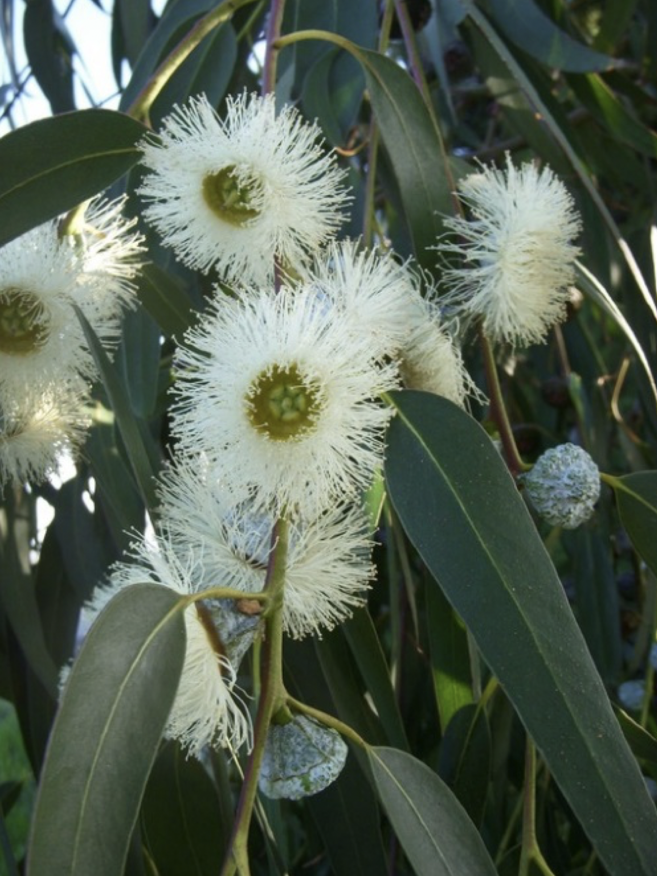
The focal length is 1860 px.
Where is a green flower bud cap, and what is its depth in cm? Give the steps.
Position in the image: (300, 758)
Opposite edges: (260, 789), (336, 731)
Size in pixels = √((336 − 260)² + (789 − 731)²) = 96 px
Actual size ≈ 2.1 cm
Depth = focal length × actual size ÷ size in pixels = 1860 × 2.1 ÷ 96 = 40.7 cm
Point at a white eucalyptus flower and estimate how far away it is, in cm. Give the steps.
Position in the image: (281, 400)
Opposite edges: (213, 304), (351, 495)
Size in pixels = √((351 − 213)² + (495 − 304)²) = 236 px
Actual size ≈ 5.4 cm
Depth = focal length × actual size ÷ size in pixels = 1860 × 5.4 ÷ 236 = 42.6 cm
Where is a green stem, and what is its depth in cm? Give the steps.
Position in the image: (500, 409)
Opposite edges: (479, 330), (518, 474)
Size in pixels = √((518 − 479)² + (474 − 330)²) = 149 px
Actual size ≈ 3.7 cm
Depth = focal length × actual size ÷ size in pixels = 1860 × 3.7 ÷ 149 = 46.2 cm
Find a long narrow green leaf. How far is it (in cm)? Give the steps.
Position in the image: (405, 143)
Opposite edges: (344, 38), (433, 262)
Size in pixels = √((433 − 344)² + (262 − 38)²) = 241 px
Actual size ≈ 6.4 cm
Depth = focal length × actual size ÷ size in pixels = 1860 × 6.4 ÷ 241 = 49.4 cm
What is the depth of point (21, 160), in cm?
46.2
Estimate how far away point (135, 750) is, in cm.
38.0
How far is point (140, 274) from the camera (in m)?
0.504
